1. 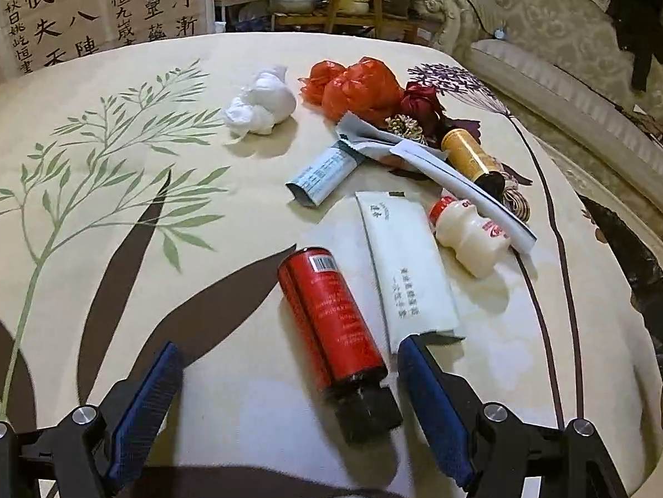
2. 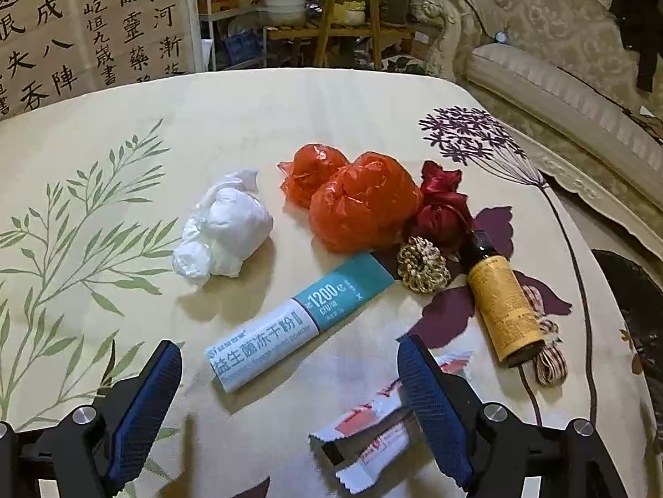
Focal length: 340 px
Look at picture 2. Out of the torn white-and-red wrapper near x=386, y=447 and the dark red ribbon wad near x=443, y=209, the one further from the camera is the dark red ribbon wad.
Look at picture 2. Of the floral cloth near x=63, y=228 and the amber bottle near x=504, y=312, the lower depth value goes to the amber bottle.
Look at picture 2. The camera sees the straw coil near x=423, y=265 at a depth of 0.155 m.
